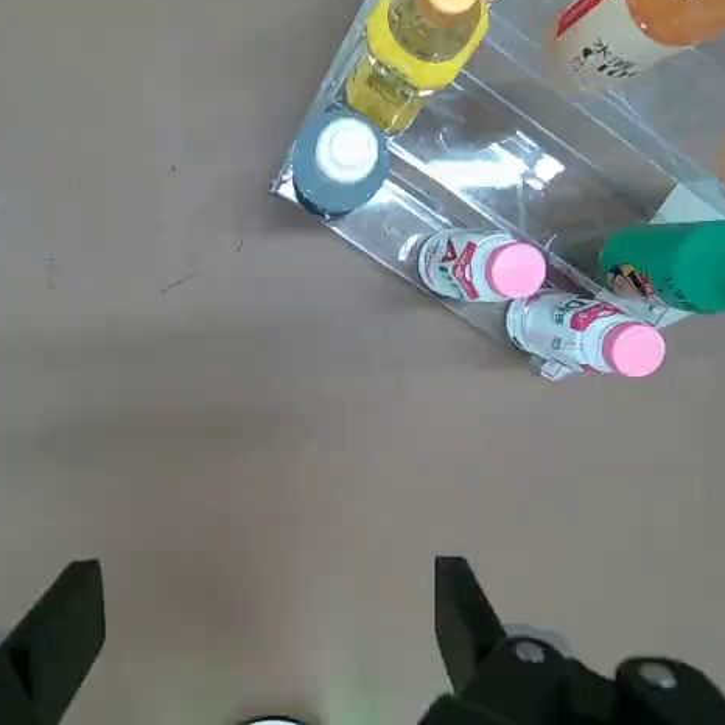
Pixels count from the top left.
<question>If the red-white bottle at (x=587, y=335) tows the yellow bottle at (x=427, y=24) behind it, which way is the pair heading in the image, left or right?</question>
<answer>right</answer>
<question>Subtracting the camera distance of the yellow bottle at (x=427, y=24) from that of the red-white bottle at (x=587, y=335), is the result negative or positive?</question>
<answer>positive</answer>
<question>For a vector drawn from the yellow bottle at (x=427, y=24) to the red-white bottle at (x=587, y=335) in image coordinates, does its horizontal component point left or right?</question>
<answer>right</answer>
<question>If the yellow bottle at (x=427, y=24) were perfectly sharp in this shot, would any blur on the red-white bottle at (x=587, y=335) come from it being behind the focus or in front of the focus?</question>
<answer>behind the focus</answer>
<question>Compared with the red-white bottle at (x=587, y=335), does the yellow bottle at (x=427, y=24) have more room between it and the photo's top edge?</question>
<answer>no</answer>
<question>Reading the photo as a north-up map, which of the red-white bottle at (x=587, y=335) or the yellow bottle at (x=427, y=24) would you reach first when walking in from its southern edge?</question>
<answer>the red-white bottle</answer>
